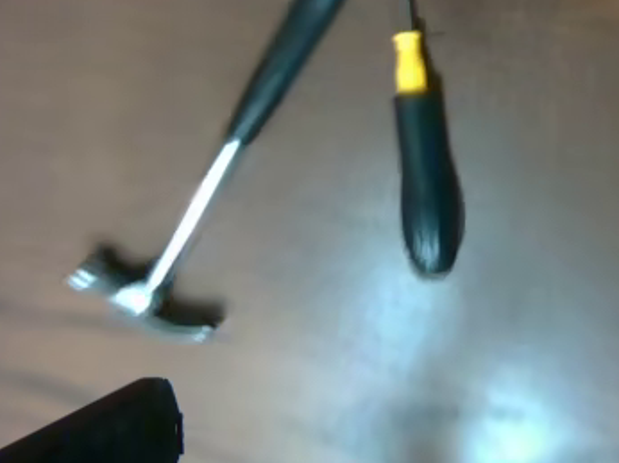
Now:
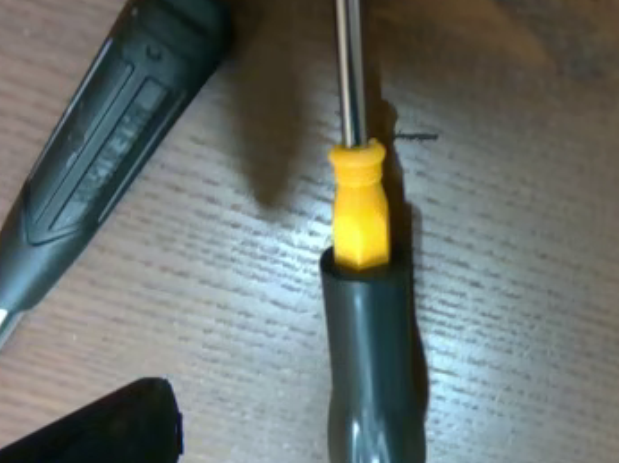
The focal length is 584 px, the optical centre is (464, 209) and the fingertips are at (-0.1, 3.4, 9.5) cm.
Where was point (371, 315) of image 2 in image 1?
[418, 117]
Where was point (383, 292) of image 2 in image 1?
[423, 105]
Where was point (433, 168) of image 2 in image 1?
[447, 49]
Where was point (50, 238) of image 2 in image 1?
[265, 95]
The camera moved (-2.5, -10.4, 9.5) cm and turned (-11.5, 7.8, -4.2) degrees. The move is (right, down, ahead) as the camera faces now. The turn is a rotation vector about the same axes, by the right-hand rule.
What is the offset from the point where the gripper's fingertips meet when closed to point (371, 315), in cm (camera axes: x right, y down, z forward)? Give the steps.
In image 1: (418, 117)
Lens distortion: small
Without the rotation = (418, 117) rotated by (11.5, -7.8, 4.2) degrees = (344, -19)
Shift in y = -19 − 315 = -334 px
Pixels from centre = -19 − 209 = -228 px
Depth = (focal length × move down − pixels from centre × move ahead) ÷ shift = (584 × (-10.4) − (-228) × 9.5) ÷ (-334) = (-6073.6 − (-2166)) ÷ (-334) = -3907.6 ÷ (-334) = 11.7 cm
Right of the camera = (x − centre x) × depth ÷ focal length = (371 − 464) × 11.7 ÷ 584 = -1.9 cm
Down from the camera = (y − centre y) × depth ÷ focal length = (315 − 209) × 11.7 ÷ 584 = 2.1 cm
Offset = (right, down, depth) − fingertips = (-1.9, 2.1, 11.7) − (-0.1, 3.4, 9.5) = (-1.8, -1.3, 2.2) cm
Would the fingertips close on that exact spot? no
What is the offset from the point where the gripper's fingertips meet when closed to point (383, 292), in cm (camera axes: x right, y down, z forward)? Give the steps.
In image 1: (423, 105)
Lens distortion: small
Without the rotation = (423, 105) rotated by (11.5, -7.8, 4.2) degrees = (350, -32)
Shift in y = -32 − 292 = -324 px
Pixels from centre = -32 − 209 = -241 px
Depth = (focal length × move down − pixels from centre × move ahead) ÷ shift = (584 × (-10.4) − (-241) × 9.5) ÷ (-324) = (-6073.6 − (-2289.5)) ÷ (-324) = -3784.1 ÷ (-324) = 11.7 cm
Right of the camera = (x − centre x) × depth ÷ focal length = (383 − 464) × 11.7 ÷ 584 = -1.6 cm
Down from the camera = (y − centre y) × depth ÷ focal length = (292 − 209) × 11.7 ÷ 584 = 1.7 cm
Offset = (right, down, depth) − fingertips = (-1.6, 1.7, 11.7) − (-0.1, 3.4, 9.5) = (-1.5, -1.7, 2.2) cm
Would the fingertips close on that exact spot? no
